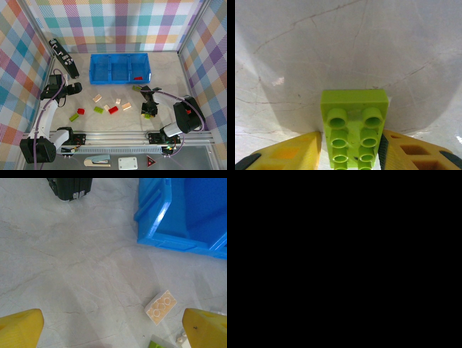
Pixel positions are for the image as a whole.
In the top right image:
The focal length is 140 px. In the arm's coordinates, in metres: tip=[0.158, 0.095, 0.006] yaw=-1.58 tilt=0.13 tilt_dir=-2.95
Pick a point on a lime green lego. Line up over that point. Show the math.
Lime green lego: pixel (353, 120)
Where the gripper would land: (349, 138)
Error right in the image ≈ 0.003 m
Error up in the image ≈ 0.027 m
Image right, in the arm's axes = (cos(yaw), sin(yaw)) = (cos(-1.58), sin(-1.58)) = (-0.009, -1.000)
Image up, in the arm's axes = (-sin(yaw), cos(yaw)) = (1.000, -0.009)
Move = error right × image right + error up × image up = 0.003 × (-0.009, -1.000) + 0.027 × (1.000, -0.009) = (0.027, -0.003) m
Target = tip + move = (0.158, 0.095) + (0.027, -0.003) = (0.185, 0.092) m
Distance to move = √(0.027² + (-0.003)²) = 0.027 m
Already lined up (within 0.02 m)? 0.027 ≥ 0.02, so no
